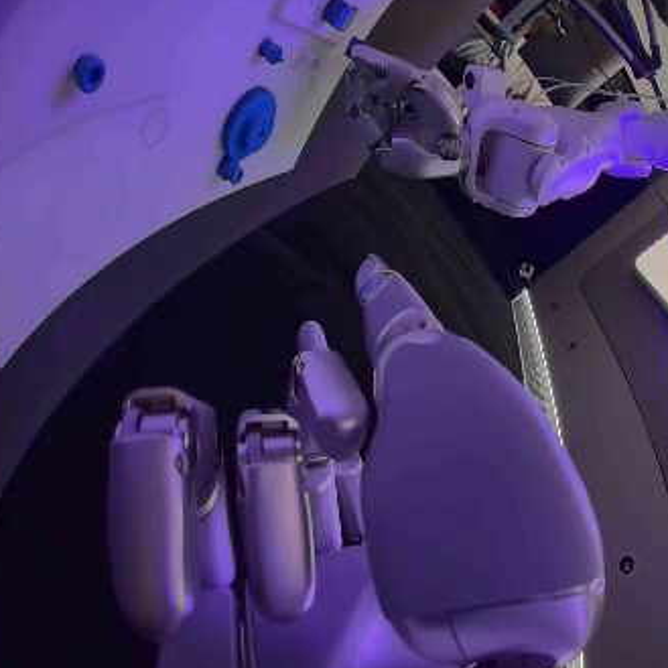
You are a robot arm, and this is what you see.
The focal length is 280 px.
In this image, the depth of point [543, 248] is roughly two hundred thirteen centimetres.
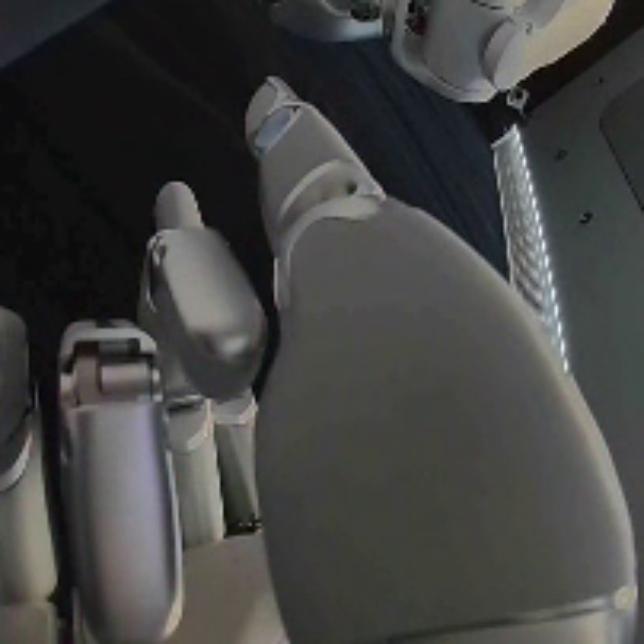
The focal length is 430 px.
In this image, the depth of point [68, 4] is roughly thirty-one centimetres.
